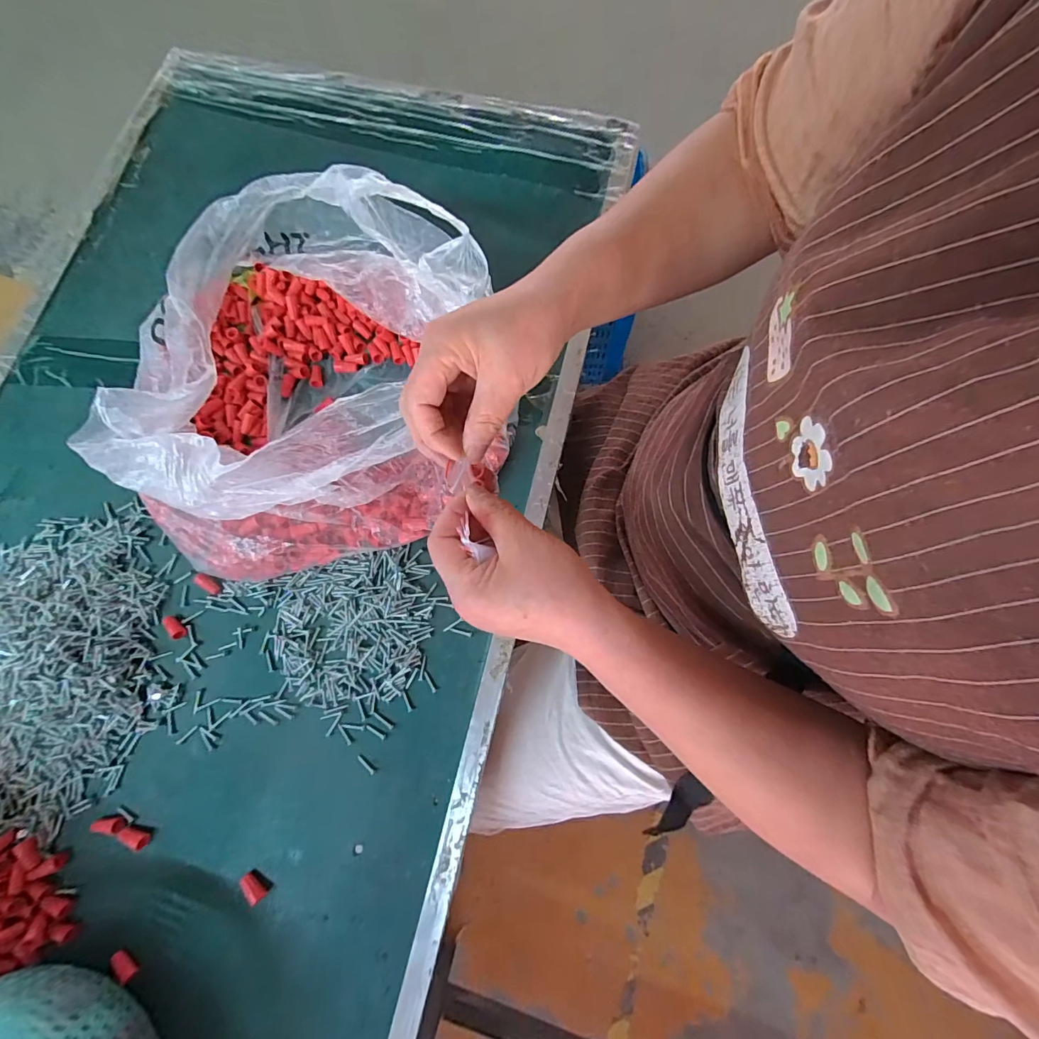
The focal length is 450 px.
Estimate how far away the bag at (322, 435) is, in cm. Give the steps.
Edge pixels: (412, 191), (201, 573)
Real size ≈ 38.9 cm
Size in the image = √((412 − 201)² + (573 − 191)²) = 436 px
Depth = focal length × real size ÷ size in the image = 450 × 38.9 ÷ 436 = 40.1 cm
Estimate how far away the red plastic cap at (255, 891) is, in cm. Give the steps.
Edge pixels: (244, 874), (264, 898)
Real size ≈ 2.5 cm
Size in the image = √((264 − 244)² + (898 − 874)²) = 31 px
Depth = focal length × real size ÷ size in the image = 450 × 2.5 ÷ 31 = 36.3 cm
